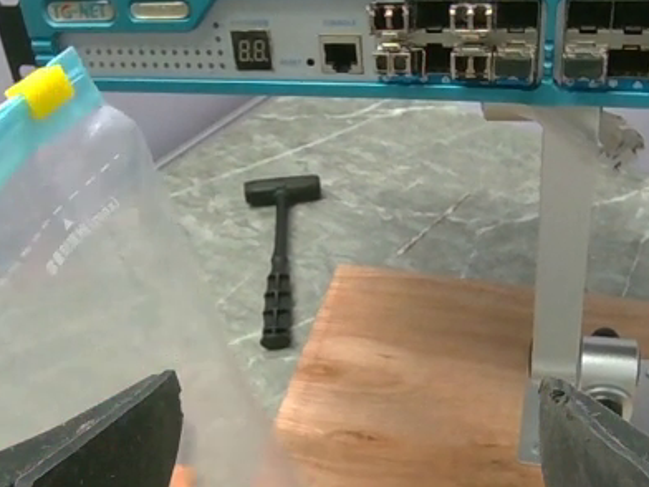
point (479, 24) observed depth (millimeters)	246
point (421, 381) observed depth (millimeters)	514
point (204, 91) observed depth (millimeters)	299
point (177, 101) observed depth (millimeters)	834
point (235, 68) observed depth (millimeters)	290
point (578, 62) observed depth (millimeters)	237
